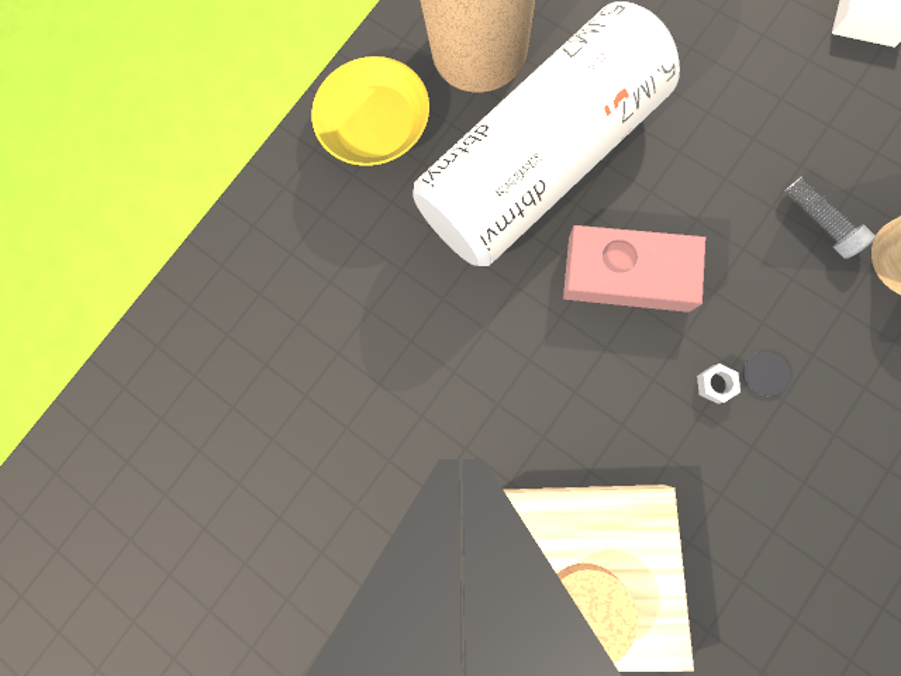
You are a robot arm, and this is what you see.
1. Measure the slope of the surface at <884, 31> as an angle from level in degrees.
90
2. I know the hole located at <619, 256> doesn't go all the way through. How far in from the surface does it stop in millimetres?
3
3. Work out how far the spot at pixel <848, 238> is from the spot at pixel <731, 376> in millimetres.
87
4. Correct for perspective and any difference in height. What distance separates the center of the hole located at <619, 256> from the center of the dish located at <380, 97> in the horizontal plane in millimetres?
151
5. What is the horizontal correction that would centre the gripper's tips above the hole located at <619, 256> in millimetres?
119
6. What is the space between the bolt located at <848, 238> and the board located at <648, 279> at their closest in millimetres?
52
